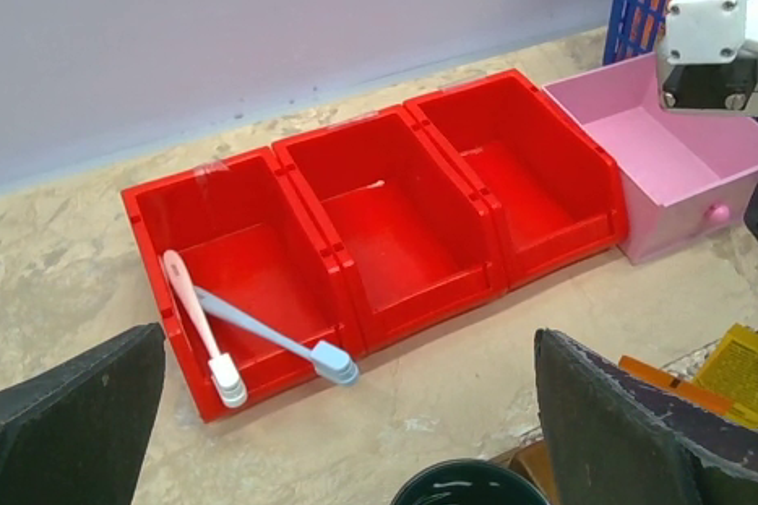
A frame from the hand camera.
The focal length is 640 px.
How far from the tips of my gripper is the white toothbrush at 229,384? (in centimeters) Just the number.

26.2

